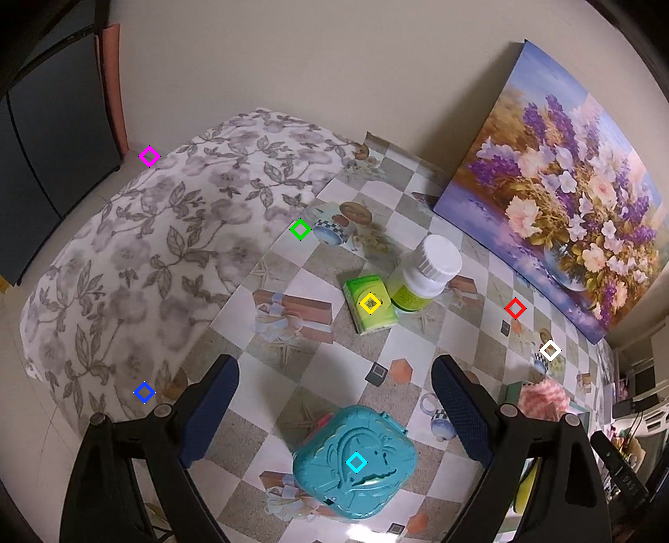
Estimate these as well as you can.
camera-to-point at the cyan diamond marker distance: 151 mm
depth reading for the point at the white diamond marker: 349 mm
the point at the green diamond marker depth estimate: 344 mm
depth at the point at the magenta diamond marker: 879 mm
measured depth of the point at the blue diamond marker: 204 mm
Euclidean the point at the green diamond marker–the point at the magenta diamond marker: 1133 mm
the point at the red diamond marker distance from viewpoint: 370 mm
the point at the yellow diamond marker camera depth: 287 mm
